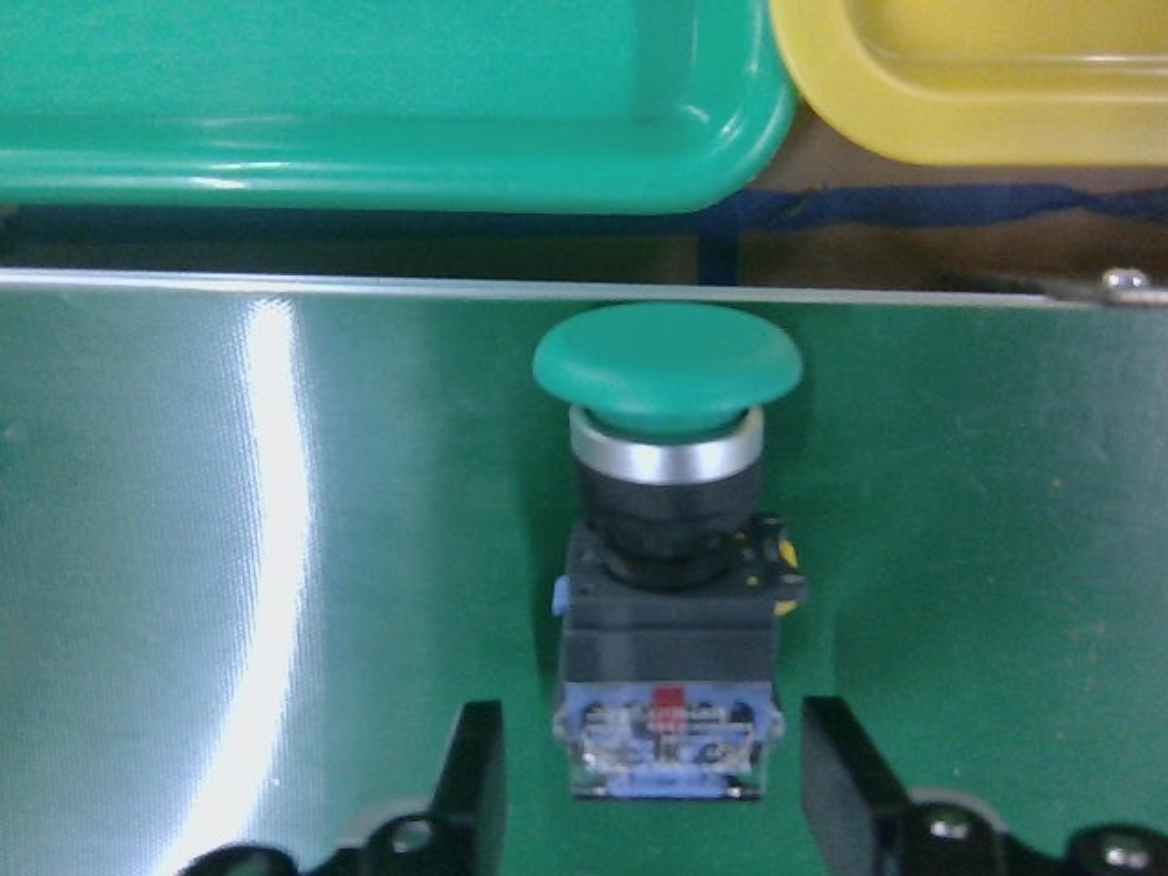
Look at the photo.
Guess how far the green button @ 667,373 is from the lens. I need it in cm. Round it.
About 13 cm from the camera.
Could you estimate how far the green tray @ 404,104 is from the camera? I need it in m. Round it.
About 0.20 m.
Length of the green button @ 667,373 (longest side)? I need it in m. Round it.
Around 0.04 m, longest side.
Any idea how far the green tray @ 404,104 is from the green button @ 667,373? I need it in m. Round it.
Straight line: 0.12 m.
